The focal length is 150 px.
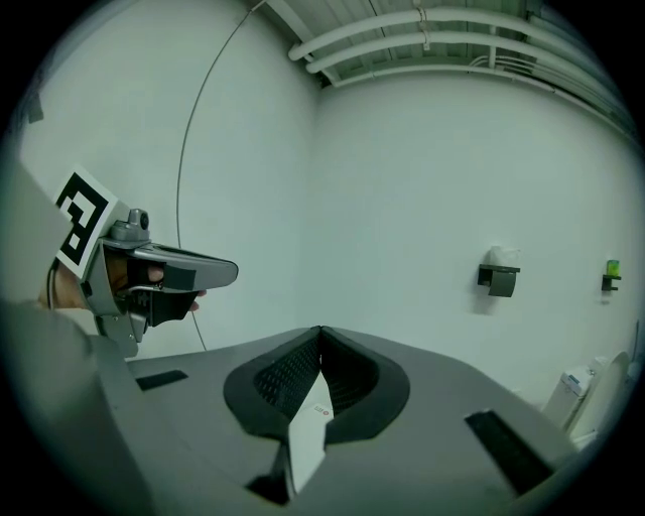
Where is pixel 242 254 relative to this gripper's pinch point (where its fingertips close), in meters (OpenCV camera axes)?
(-0.358, -0.053, 0.534)

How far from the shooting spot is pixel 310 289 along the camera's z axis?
0.979m

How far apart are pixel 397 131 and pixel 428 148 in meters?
0.225

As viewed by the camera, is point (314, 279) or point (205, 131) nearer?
point (205, 131)

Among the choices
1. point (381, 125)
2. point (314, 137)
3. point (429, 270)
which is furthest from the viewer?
point (314, 137)

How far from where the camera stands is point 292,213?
0.911m

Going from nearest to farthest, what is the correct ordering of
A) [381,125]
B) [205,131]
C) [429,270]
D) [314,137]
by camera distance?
[205,131]
[429,270]
[381,125]
[314,137]

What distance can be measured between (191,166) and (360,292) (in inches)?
38.05

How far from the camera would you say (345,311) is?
0.859 meters

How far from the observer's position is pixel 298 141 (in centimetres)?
89.8

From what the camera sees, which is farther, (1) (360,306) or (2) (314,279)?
(2) (314,279)

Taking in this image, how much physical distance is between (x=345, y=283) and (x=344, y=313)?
0.183 meters

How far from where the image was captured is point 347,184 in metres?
0.881

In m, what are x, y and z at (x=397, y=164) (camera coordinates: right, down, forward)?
(0.417, -0.504, 0.733)

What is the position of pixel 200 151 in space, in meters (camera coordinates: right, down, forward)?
(-0.472, -0.395, 0.421)

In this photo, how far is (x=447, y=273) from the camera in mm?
610

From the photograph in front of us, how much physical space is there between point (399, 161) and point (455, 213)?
1.338 feet

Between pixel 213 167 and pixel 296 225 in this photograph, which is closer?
pixel 213 167

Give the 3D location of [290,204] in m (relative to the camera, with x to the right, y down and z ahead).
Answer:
(-0.197, -0.307, 0.888)

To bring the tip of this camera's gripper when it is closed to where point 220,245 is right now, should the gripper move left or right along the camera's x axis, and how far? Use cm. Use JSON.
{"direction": "left", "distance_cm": 41.1}

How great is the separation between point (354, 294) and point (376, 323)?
0.655 feet

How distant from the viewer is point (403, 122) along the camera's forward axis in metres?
0.700

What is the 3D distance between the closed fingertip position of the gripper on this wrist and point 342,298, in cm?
80.3

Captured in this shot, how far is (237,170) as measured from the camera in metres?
0.576

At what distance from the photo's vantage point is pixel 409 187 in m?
0.705

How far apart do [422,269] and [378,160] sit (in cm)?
65.9

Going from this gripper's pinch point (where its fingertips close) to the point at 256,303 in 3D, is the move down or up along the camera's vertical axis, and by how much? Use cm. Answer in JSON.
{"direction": "down", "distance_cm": 19.5}
